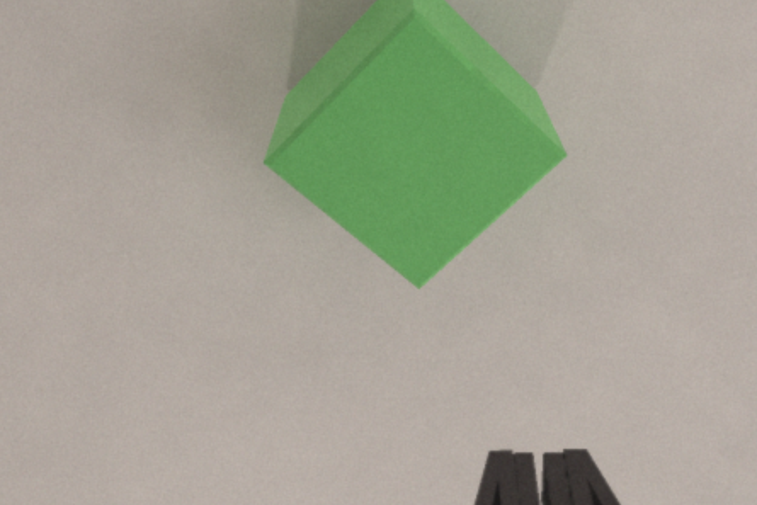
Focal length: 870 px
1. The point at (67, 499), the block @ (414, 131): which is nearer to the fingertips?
The block @ (414, 131)
